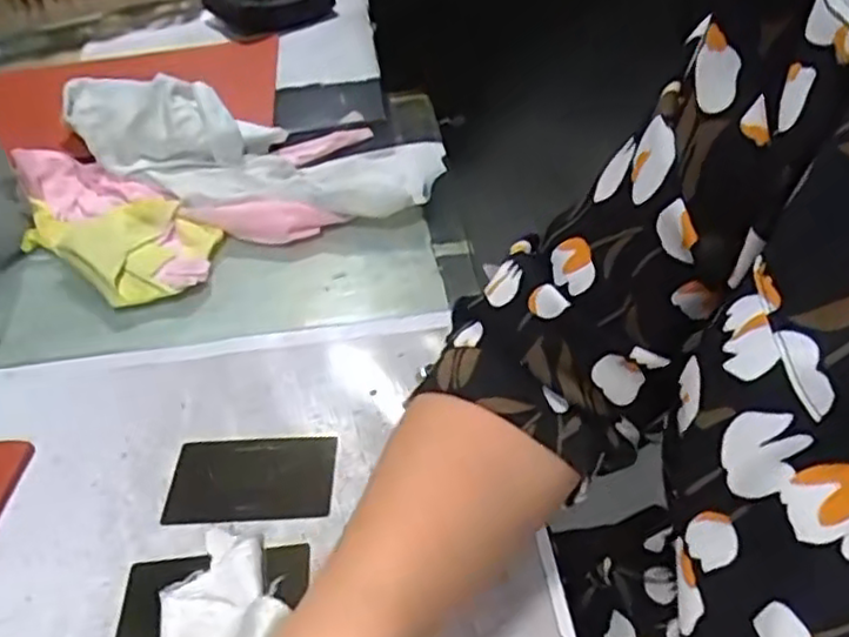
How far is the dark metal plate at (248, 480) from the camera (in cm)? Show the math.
Edge pixels: (170, 484), (333, 476)
Physical size: about 8.4 cm
Apparent size = sqrt((333 - 170)^2 + (484 - 476)^2) = 163 px
Focal length: about 780 px
Distance from the camera = focal length * physical size / apparent size = 780 * 8.4 / 163 = 40.2 cm
